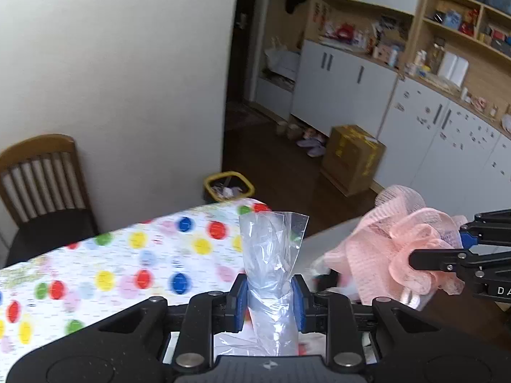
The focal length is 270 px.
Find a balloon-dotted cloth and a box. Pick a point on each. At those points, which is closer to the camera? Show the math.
Balloon-dotted cloth: at (178, 256), depth: about 49.6 cm
Box: at (353, 155), depth: about 172.1 cm
Compare the depths: 49.6 < 172.1
Closer: balloon-dotted cloth
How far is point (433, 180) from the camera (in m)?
1.54
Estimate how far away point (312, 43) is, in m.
1.93
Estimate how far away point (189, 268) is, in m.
0.48
